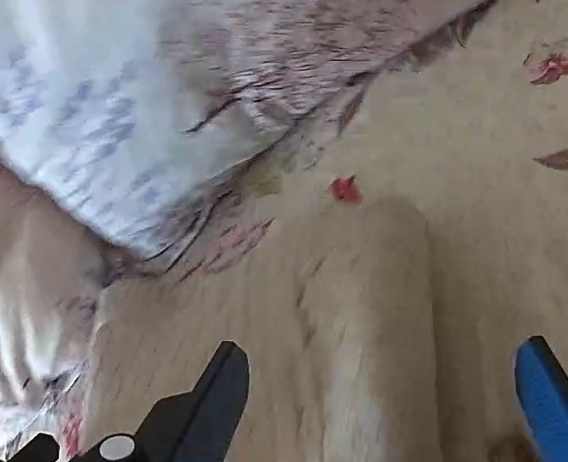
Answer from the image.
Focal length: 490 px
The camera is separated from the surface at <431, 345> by 6.5 in.
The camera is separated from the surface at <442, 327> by 7.0 in.
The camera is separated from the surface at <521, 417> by 5.6 in.
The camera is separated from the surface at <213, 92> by 9.9 in.
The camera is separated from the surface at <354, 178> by 9.7 in.
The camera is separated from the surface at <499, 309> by 6.4 in.
